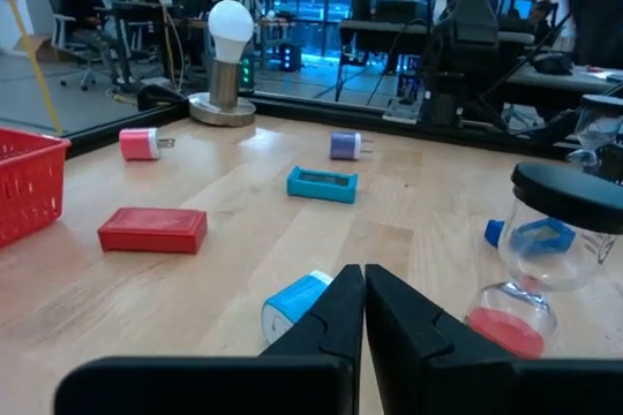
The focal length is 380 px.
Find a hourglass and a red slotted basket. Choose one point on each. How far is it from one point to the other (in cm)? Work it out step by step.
Hourglass: at (605, 111), depth ≈ 35.5 cm
Red slotted basket: at (7, 191), depth ≈ 22.3 cm
Offset in the image plane ≈ 46.8 cm
Depth offset = 35.5 - 22.3 = 13.2 cm
Distance = √(offset in the image plane² + depth offset²) = √(46.8² + 13.2²) = 48.6 cm
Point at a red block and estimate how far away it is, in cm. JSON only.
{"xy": [151, 229], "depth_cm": 23.8}
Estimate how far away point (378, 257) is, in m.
0.260
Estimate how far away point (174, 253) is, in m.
0.245
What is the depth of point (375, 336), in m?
0.087
